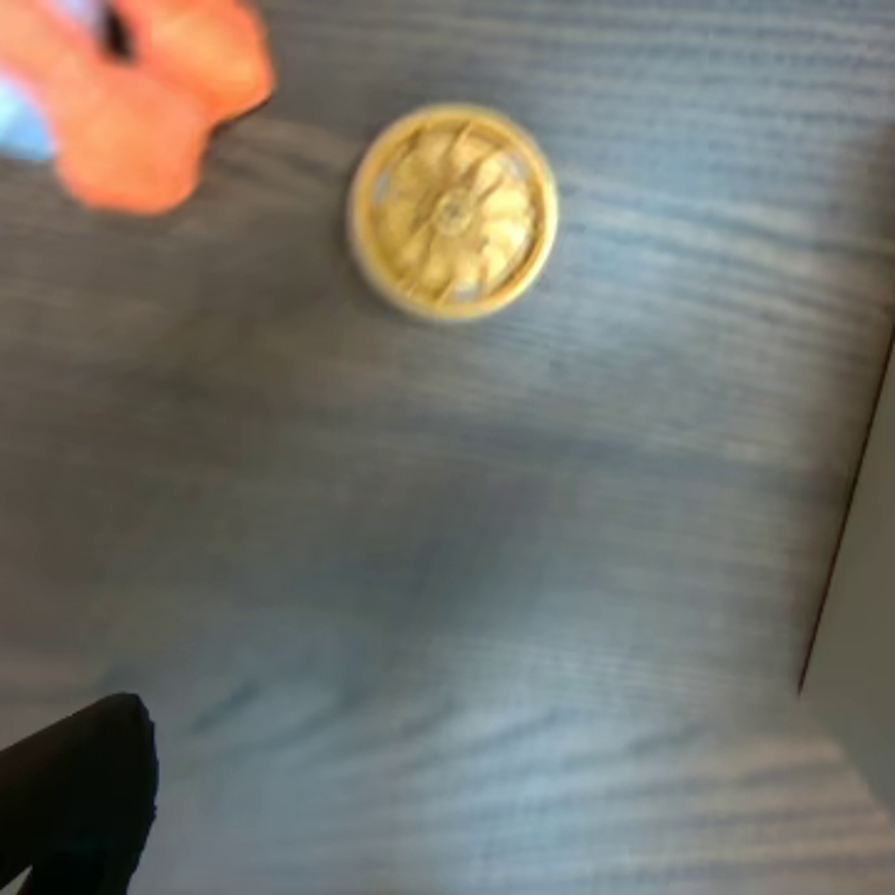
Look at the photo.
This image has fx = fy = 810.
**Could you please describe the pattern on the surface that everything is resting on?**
It has a streaky, wood-grain pattern.

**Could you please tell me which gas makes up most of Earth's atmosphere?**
Nitrogen

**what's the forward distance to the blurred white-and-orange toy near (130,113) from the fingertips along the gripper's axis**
10.7 cm

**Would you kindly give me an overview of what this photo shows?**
A round, yellow-gold object with a spoked design sits on a greyish wood-grain surface. A blurry orange object with rounded lobes is in the upper left corner, and a dark gripper part shows at the lower left. A plain greyish shape runs along the right edge.

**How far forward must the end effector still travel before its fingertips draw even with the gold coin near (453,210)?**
13.2 cm

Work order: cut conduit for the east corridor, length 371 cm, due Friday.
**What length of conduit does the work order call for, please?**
The work order calls for a length of 371 cm.

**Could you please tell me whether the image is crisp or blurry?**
Rather blurry

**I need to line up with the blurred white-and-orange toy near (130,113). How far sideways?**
left: 8.6 cm

